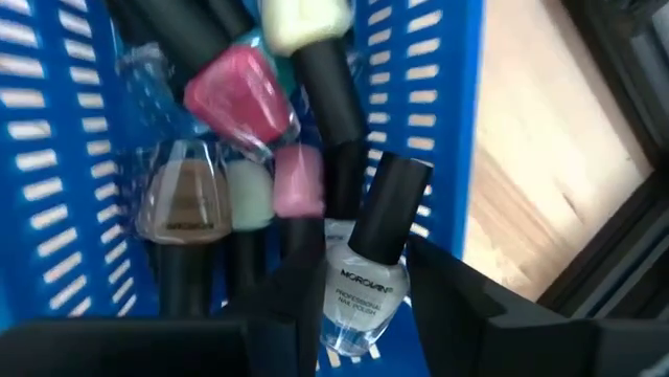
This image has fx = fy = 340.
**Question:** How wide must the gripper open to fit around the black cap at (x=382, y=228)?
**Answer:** 1.5cm.

